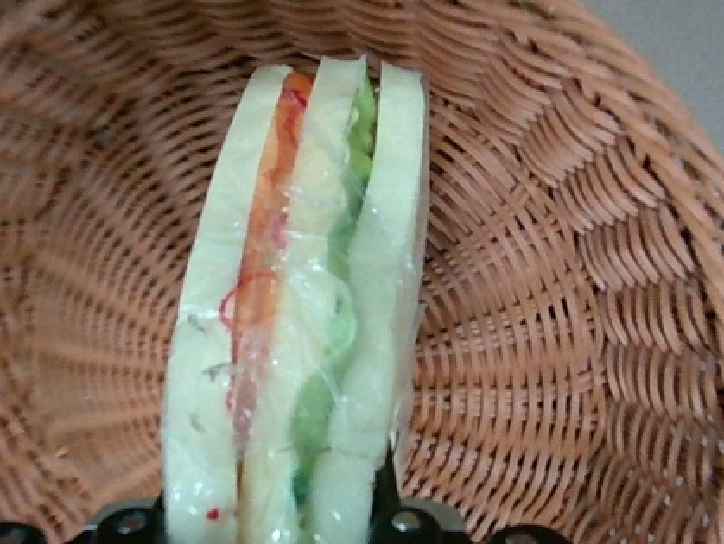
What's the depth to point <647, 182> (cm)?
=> 17.1 cm
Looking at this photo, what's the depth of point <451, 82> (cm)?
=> 20.0 cm
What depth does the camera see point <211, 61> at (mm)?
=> 223 mm
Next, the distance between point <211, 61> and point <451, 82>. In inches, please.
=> 3.2 in
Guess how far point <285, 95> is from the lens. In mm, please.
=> 161 mm
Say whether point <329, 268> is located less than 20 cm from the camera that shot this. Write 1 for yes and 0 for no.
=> 1
